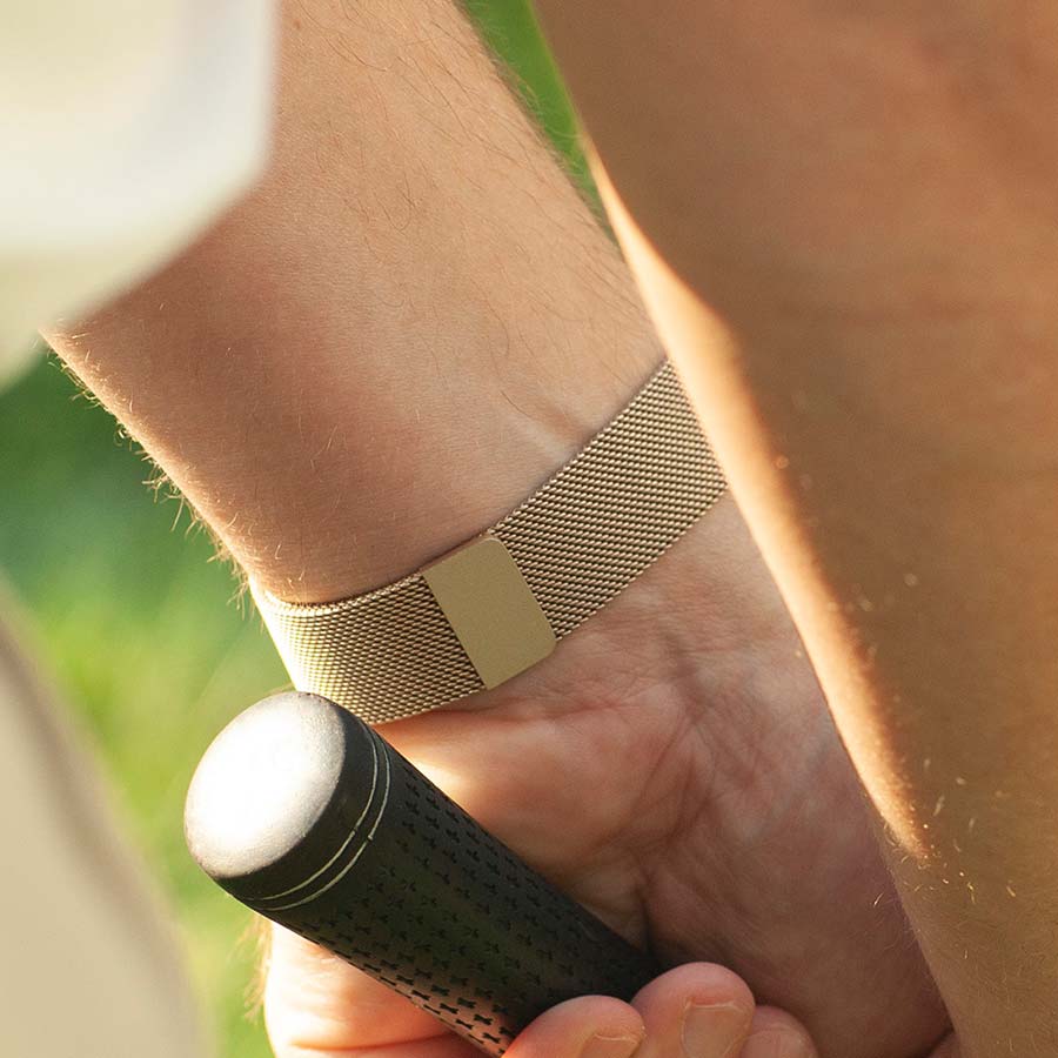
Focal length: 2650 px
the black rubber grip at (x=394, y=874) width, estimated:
2.5 centimetres.
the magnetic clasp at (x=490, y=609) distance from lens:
38.4 centimetres.
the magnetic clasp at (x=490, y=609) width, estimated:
1.3 centimetres.
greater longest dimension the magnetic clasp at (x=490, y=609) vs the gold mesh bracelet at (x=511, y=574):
The gold mesh bracelet.
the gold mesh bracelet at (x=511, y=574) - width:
1.9 centimetres.
